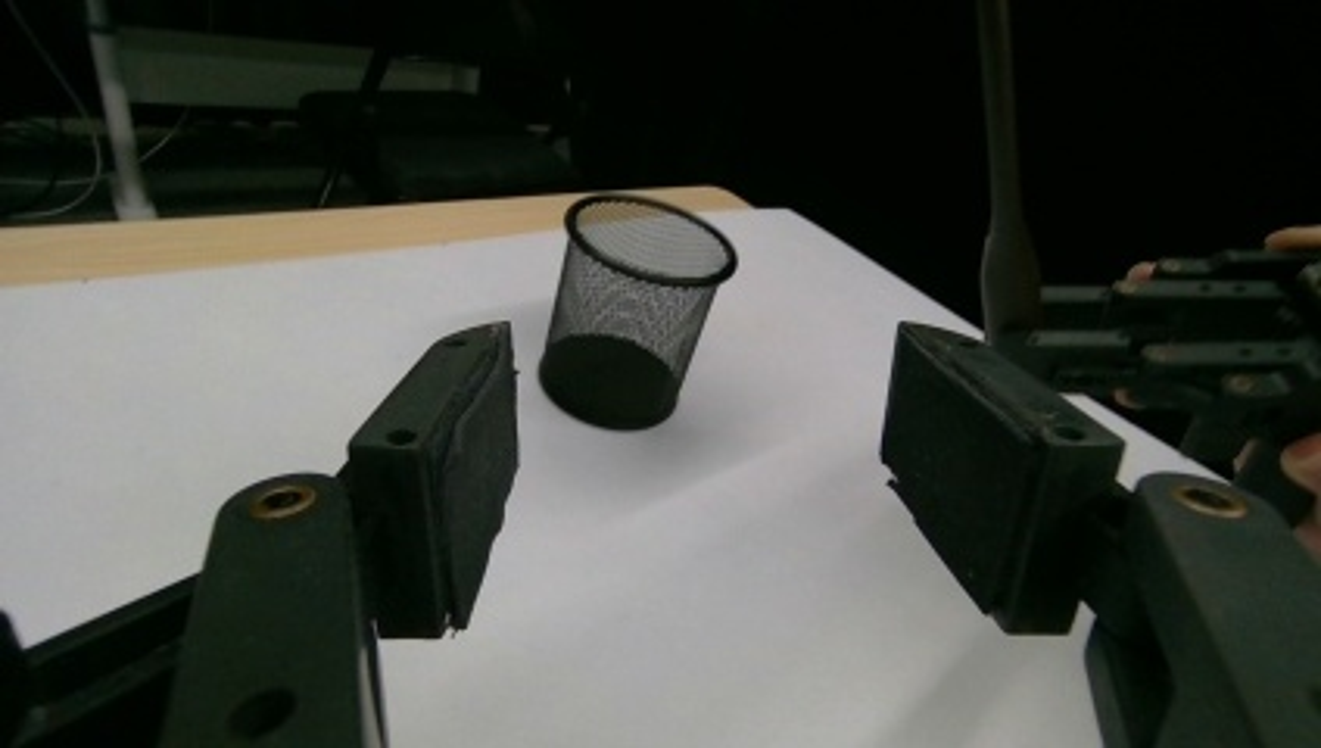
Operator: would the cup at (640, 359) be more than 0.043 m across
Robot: Yes
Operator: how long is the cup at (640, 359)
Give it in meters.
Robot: 0.128 m
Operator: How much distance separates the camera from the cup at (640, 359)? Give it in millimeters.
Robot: 344 mm
